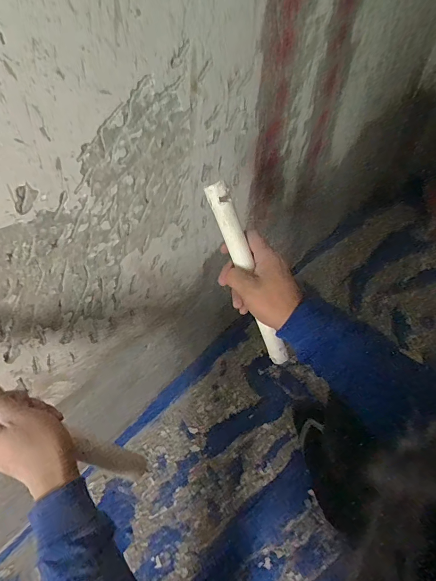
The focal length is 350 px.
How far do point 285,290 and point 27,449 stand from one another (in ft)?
1.006

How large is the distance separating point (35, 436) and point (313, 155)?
0.754 metres

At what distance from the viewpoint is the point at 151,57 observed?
366mm

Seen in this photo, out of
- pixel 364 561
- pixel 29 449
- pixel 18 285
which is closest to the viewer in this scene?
pixel 29 449

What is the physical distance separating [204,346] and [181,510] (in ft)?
1.267

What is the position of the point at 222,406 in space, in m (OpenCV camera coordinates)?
(0.012, 0.312, 0.948)

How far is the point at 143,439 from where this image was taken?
34.91 inches

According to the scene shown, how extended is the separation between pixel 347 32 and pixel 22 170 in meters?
0.596

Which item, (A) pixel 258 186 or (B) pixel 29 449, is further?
(A) pixel 258 186

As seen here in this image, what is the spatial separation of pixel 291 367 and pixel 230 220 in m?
0.621

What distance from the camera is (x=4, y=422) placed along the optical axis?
335 mm

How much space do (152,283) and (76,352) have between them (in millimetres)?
161

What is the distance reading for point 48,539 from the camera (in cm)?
31.2

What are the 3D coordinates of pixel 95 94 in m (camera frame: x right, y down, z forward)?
(-0.120, -0.191, 0.344)

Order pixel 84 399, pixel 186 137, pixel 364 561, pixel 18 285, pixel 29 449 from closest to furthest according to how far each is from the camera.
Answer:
pixel 29 449
pixel 18 285
pixel 186 137
pixel 84 399
pixel 364 561

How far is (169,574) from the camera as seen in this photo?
28.72 inches

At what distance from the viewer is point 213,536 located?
0.767m

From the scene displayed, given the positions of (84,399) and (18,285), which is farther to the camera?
(84,399)

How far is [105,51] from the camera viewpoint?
329 millimetres

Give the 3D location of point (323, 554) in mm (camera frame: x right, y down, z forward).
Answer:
(221, 551, 738)

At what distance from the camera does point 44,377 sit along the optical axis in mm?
522

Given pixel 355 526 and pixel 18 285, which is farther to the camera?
pixel 355 526

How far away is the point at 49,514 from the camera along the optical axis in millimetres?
319
